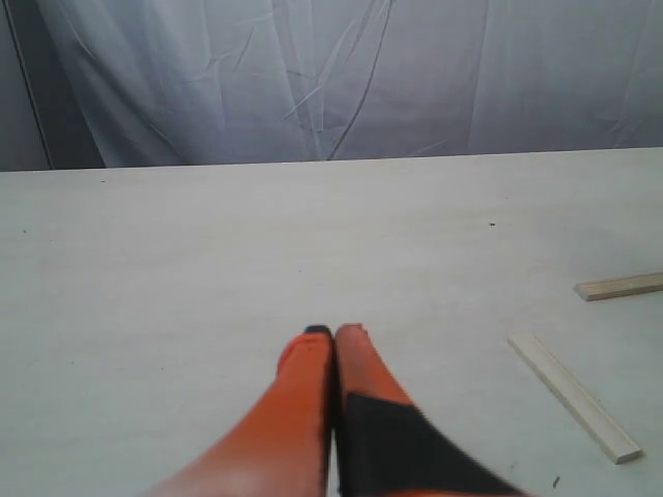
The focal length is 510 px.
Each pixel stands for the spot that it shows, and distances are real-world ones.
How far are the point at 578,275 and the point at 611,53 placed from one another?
50.5cm

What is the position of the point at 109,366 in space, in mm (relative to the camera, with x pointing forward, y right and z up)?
(361, -154, -99)

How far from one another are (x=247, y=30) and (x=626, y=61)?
0.59 meters

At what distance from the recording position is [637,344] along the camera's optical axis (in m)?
0.39

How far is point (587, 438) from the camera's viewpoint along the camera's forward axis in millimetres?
313

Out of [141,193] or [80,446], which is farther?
[141,193]

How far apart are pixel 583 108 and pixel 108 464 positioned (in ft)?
2.77

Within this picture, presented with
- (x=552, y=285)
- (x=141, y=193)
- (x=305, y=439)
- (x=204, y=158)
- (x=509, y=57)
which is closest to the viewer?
(x=305, y=439)

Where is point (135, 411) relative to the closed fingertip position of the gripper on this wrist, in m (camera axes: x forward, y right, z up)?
(0.207, -0.125, -0.086)

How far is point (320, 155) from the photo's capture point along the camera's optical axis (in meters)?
0.85

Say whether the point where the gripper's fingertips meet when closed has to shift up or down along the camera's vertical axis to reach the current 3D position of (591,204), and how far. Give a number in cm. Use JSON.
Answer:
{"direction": "up", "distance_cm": 5.6}

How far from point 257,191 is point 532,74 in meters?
0.49

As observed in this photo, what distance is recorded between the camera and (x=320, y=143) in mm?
844

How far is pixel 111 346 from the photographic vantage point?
377 millimetres

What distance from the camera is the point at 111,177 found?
25.01 inches

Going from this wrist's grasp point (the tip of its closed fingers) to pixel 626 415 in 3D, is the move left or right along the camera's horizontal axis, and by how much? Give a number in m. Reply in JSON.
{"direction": "right", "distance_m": 0.187}

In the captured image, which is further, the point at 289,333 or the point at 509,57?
the point at 509,57

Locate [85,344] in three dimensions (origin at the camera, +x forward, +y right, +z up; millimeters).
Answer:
(379, -180, -88)

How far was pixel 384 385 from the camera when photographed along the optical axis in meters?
0.09

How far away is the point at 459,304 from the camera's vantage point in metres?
0.42

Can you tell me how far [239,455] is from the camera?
6.7 cm

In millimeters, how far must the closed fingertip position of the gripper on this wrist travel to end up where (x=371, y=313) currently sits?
299

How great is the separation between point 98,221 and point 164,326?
7.88 inches

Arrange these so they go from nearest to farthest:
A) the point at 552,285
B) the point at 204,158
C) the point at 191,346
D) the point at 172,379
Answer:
the point at 172,379 < the point at 191,346 < the point at 552,285 < the point at 204,158

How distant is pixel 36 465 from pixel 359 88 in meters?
0.65

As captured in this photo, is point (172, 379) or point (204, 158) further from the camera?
point (204, 158)

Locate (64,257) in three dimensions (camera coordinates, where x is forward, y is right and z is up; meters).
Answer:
(0.480, -0.247, -0.030)
